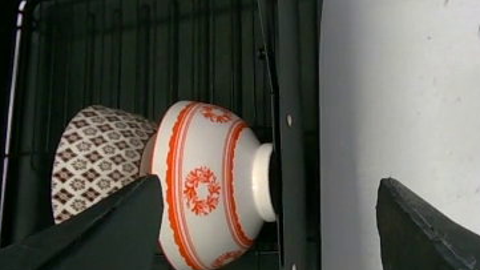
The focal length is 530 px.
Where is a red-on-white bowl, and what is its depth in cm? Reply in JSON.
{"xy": [210, 160], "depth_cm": 30.3}
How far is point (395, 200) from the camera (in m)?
0.122
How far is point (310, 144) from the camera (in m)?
0.368
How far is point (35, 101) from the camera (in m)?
0.492
